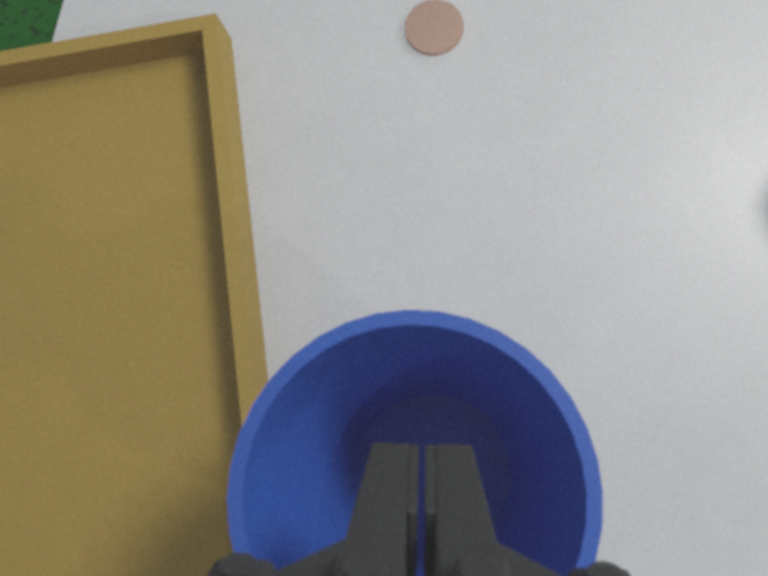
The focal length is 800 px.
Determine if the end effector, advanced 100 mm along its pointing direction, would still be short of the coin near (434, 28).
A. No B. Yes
B
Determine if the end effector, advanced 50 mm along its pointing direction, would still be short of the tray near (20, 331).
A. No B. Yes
B
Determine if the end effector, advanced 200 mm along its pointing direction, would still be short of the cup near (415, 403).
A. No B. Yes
A
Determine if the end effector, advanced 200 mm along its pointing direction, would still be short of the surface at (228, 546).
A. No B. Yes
A
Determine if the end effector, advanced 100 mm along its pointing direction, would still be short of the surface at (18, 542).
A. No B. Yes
A
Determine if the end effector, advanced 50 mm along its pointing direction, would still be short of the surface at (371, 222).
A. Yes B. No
A
